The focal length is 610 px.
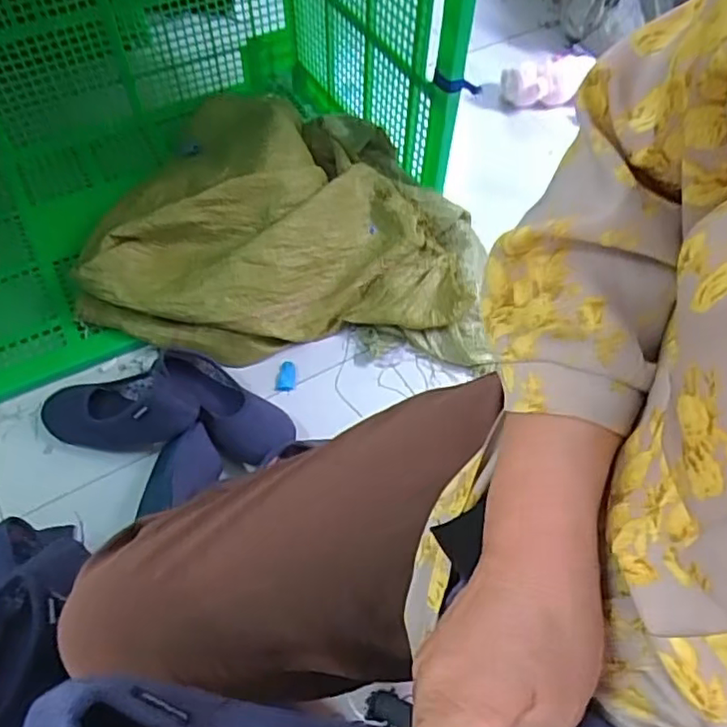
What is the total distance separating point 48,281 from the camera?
105.0 centimetres

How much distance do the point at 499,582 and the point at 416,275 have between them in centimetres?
79.9

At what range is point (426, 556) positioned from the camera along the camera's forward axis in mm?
325

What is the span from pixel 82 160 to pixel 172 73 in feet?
0.84

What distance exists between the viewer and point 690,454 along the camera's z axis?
21.0 centimetres

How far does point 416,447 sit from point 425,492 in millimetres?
35

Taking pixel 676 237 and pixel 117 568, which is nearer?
pixel 676 237

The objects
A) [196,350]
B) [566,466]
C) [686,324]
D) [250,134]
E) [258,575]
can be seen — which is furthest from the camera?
[250,134]

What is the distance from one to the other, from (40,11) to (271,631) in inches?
46.71

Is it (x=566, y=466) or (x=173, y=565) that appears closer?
(x=566, y=466)

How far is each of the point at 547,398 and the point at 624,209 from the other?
0.09 m

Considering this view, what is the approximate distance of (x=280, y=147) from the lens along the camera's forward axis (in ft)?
3.32

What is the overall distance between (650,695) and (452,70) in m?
0.94

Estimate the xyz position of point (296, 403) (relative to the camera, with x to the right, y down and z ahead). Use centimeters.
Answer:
(-10.5, 6.4, 94.9)

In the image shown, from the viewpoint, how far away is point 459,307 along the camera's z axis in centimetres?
97.2

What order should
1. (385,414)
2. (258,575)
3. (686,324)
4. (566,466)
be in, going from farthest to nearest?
(385,414)
(258,575)
(566,466)
(686,324)

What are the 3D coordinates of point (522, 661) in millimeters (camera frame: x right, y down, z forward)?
(62, 116, 230)

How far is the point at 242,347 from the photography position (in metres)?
0.97

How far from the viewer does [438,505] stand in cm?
34.4

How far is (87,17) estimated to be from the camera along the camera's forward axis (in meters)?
1.14

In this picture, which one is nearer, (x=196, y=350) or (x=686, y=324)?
(x=686, y=324)

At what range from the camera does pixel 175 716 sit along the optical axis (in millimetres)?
255

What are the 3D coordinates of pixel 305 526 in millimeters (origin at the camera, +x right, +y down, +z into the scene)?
(-34, 94, 345)
